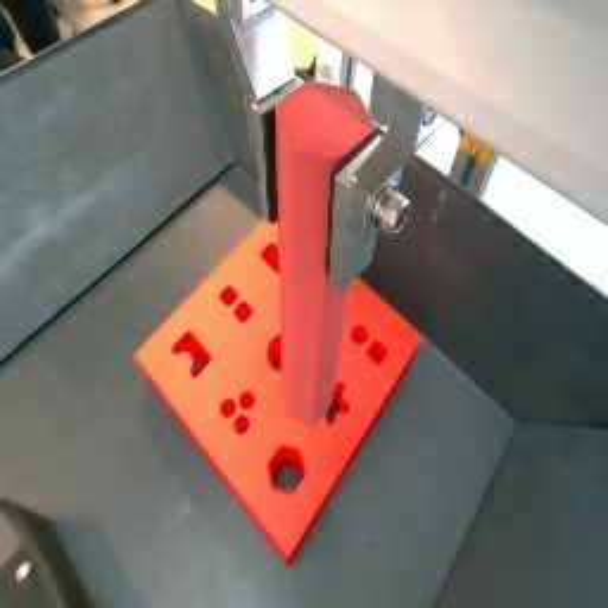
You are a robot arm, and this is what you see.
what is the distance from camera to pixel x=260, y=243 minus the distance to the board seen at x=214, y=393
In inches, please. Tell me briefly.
How much farther pixel x=260, y=243 is than the board seen at x=214, y=393 from the camera: 3.3 inches.
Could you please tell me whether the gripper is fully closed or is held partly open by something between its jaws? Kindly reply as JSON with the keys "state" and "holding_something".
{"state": "partly open", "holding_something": true}
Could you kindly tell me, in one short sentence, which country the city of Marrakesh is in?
Marrakesh is in Morocco.
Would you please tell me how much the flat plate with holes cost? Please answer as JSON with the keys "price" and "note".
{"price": null, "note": "Sorry, the price can't be told from the photo."}
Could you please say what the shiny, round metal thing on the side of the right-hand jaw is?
A bolt head
